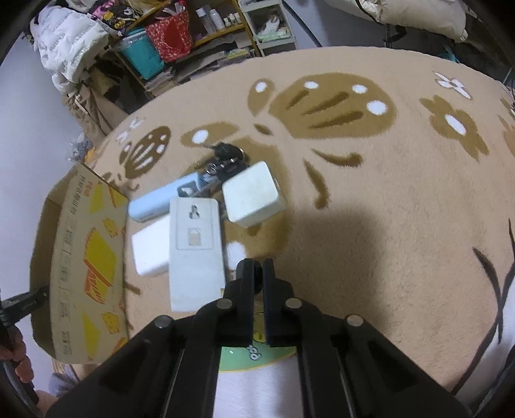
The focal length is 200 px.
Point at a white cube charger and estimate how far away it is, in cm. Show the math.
Position in the image: (253, 196)
Edge pixels: (226, 210), (276, 182)
Apparent size = √((276 − 226)² + (210 − 182)²) = 57 px
Real size ≈ 5.3 cm
Distance = focal length × real size ÷ apparent size = 200 × 5.3 ÷ 57 = 18.6 cm
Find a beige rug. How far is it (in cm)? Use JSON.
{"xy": [386, 199], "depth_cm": 15.0}
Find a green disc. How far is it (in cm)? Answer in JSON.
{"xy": [257, 357], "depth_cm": 12.9}
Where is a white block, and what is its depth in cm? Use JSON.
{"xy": [150, 251], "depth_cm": 18.6}
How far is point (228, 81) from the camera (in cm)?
32.6
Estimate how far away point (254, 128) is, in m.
0.238
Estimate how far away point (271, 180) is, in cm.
17.1
